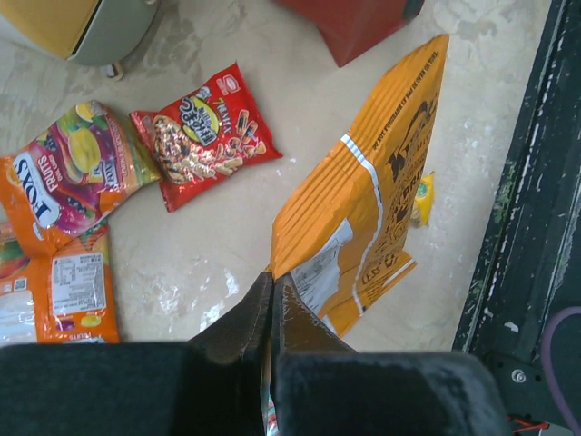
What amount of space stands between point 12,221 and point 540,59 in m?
0.626

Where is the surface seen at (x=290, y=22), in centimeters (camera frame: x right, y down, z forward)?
(-0.6, -24.2, 42.6)

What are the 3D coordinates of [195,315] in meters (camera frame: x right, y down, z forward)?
(-0.110, 0.104, 0.389)

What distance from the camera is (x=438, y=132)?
16.02 inches

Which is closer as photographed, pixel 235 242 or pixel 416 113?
pixel 416 113

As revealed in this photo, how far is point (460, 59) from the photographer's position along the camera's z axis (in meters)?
0.417

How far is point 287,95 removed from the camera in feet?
1.364

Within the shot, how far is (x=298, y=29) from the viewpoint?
0.425 m

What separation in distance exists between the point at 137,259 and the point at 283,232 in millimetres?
313

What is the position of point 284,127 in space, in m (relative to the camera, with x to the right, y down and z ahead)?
(-0.012, -0.109, 0.411)

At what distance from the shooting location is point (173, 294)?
392 millimetres

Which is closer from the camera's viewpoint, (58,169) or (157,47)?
(58,169)

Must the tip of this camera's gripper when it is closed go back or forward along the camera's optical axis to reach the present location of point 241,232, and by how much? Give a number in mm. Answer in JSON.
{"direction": "forward", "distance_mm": 250}

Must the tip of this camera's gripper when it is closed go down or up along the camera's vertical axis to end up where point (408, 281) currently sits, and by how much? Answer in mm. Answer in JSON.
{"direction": "down", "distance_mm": 41}

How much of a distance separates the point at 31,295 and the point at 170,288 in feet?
0.445

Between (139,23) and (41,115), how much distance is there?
16.5 cm

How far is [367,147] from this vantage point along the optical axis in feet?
0.487

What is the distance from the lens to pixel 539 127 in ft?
1.322

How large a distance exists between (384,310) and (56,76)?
0.477 meters

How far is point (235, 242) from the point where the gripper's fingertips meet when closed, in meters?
0.256

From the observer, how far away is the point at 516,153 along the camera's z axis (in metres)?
0.402

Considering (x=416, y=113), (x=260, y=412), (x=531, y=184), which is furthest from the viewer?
(x=531, y=184)

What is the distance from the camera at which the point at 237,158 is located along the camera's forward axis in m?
0.380

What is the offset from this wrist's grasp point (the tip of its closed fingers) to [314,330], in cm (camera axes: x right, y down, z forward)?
(1.3, 0.2, -6.3)

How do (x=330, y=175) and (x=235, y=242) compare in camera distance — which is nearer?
(x=330, y=175)

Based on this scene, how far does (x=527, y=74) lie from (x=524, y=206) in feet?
0.525

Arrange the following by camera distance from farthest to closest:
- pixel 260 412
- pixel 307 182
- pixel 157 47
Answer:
pixel 157 47
pixel 307 182
pixel 260 412
